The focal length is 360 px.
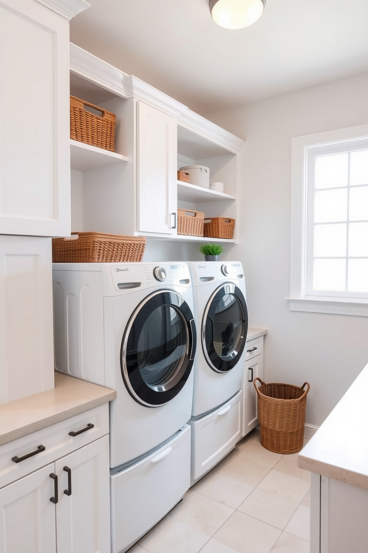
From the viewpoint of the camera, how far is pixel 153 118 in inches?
85.2

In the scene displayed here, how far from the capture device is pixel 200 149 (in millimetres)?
2945

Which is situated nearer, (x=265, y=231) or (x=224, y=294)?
(x=224, y=294)

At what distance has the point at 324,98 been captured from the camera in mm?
2654

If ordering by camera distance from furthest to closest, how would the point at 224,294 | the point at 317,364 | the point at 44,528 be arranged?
the point at 317,364 → the point at 224,294 → the point at 44,528

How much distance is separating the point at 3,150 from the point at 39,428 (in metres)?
0.99

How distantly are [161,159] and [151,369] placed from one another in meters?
1.26

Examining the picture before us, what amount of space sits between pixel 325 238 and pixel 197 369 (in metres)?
1.46

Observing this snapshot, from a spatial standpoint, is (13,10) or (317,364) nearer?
(13,10)

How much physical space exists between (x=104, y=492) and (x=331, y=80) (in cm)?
288

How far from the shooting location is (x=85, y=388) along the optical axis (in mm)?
1555

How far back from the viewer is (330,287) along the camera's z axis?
2.76 meters

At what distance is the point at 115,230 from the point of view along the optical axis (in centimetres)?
215

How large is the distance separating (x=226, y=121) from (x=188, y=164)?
482mm

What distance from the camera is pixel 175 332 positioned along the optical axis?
186 centimetres

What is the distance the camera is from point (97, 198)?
224 cm

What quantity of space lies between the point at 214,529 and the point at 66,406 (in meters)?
1.10

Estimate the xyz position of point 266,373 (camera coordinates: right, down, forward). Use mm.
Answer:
(678, 790, 2980)

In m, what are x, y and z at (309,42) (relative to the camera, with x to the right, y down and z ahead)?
(0.73, -1.36, 2.12)

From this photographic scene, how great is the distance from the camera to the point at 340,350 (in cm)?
264

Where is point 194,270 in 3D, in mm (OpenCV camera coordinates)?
(58, -35, 2066)

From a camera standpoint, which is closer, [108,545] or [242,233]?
[108,545]

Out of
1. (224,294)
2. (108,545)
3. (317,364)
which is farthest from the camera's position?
(317,364)
